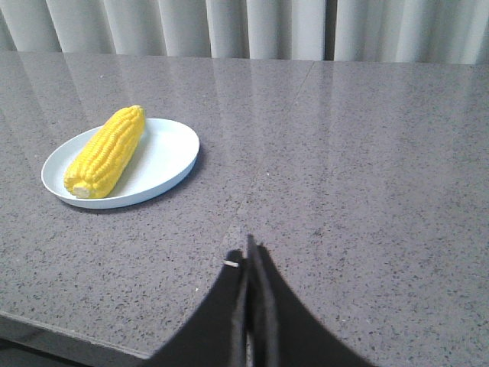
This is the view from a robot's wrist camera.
> To centre the corn by trimming the frame, which side should I trim, left or right?
right
> Sliding the corn straight sideways out of the frame, which way is the shorter trip, left or right?
left
